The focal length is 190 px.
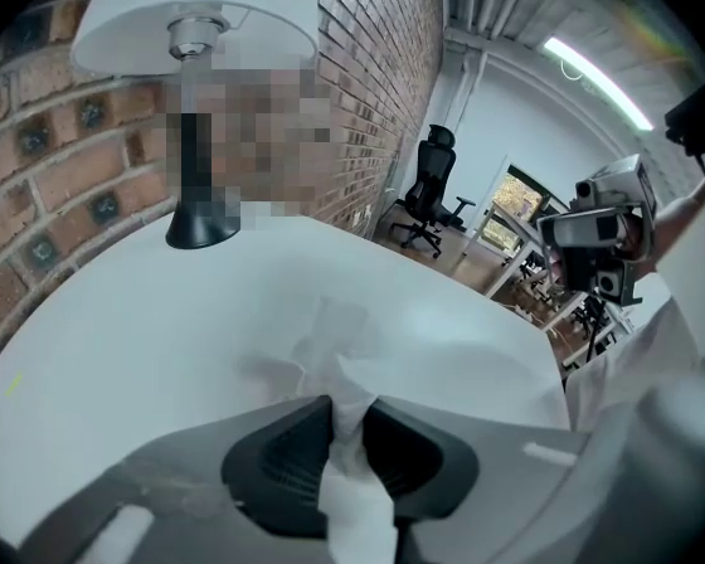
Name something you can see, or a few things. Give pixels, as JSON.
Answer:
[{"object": "crumpled white paper tissue", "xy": [353, 526]}, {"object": "brown brick wall", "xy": [9, 186]}]

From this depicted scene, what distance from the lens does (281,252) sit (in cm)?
19.7

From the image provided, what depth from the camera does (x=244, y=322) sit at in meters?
0.126

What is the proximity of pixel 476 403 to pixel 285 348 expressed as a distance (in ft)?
0.504

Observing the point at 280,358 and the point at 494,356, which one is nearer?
the point at 280,358

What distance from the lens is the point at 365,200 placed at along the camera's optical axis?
1.196 meters

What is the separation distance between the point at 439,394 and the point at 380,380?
0.048 meters

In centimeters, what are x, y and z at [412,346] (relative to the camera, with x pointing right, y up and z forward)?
(4.9, -5.2, 14.6)

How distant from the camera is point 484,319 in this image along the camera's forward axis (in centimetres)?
19.9

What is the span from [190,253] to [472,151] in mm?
3101

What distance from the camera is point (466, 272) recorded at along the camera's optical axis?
6.327 feet

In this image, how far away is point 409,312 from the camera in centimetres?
17.5

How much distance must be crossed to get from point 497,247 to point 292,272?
11.494 feet

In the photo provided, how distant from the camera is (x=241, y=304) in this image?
0.137m

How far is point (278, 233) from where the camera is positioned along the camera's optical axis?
223 mm

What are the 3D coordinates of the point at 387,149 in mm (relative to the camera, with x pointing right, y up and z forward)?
(241, 904, 1168)

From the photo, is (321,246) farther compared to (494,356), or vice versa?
(321,246)

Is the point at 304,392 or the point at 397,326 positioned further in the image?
the point at 397,326
